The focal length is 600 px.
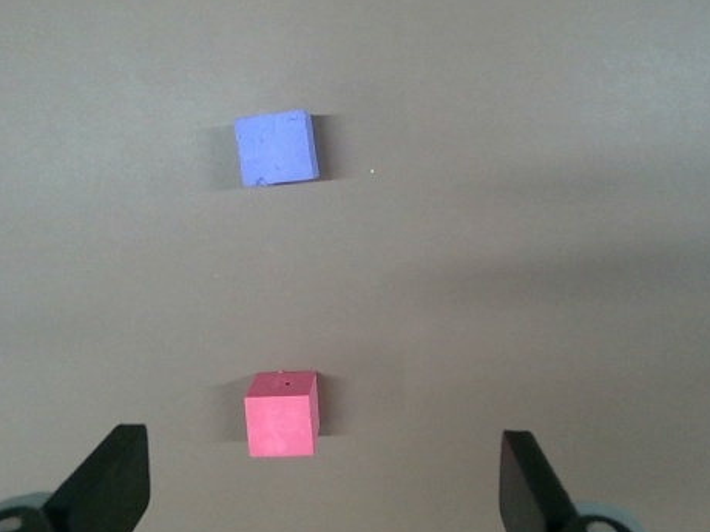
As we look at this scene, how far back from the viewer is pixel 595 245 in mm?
574

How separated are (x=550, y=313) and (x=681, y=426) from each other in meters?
0.182

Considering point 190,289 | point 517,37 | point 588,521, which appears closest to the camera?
point 588,521

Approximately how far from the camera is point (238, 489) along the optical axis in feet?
2.076

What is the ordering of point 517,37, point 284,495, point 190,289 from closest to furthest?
point 517,37 → point 190,289 → point 284,495

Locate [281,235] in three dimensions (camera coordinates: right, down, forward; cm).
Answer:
(-7.1, -3.0, 58.1)

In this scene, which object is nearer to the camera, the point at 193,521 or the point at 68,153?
the point at 68,153

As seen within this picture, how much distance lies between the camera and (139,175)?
1.880ft

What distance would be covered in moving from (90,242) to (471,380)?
15.76 inches

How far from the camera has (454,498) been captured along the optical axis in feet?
2.058

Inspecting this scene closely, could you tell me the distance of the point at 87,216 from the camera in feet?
1.911

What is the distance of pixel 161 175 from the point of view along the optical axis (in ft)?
1.879

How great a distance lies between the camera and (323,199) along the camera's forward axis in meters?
0.573

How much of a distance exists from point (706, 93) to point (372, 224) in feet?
1.102

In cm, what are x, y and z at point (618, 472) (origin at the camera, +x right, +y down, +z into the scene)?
(27.0, 21.2, 61.7)

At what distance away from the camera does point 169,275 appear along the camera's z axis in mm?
591

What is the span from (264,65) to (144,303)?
260mm

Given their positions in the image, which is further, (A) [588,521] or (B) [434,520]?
(B) [434,520]

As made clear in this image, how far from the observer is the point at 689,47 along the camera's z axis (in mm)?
537

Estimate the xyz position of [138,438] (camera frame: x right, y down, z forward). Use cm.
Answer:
(-5.2, 4.2, 14.7)

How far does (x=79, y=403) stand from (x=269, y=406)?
21.5cm

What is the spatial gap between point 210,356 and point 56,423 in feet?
0.587
